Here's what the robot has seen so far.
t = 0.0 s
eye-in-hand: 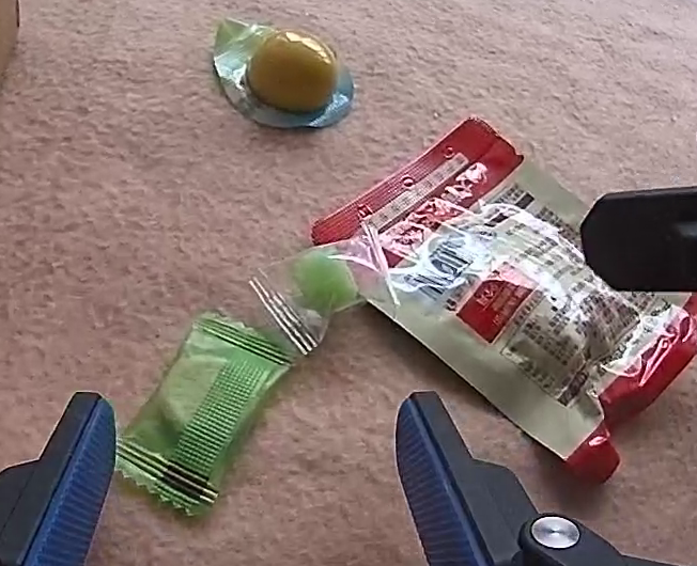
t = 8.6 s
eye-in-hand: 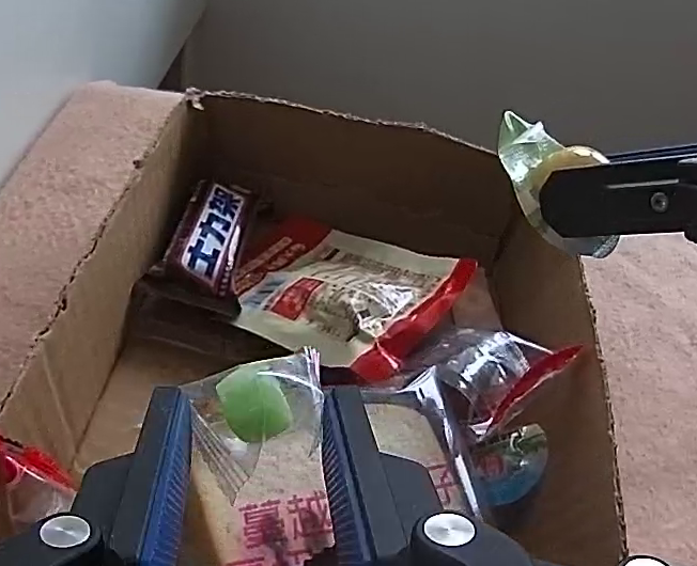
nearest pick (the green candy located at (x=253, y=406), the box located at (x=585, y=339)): The green candy.
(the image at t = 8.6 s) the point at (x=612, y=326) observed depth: 31.5cm.
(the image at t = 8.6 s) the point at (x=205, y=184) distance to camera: 28.4cm.
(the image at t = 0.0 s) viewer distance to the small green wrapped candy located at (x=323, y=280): 15.0cm.
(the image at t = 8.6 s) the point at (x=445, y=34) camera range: 74.5cm.
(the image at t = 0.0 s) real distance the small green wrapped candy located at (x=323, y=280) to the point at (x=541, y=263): 6.0cm.
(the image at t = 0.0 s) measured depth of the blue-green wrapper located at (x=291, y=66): 18.6cm.
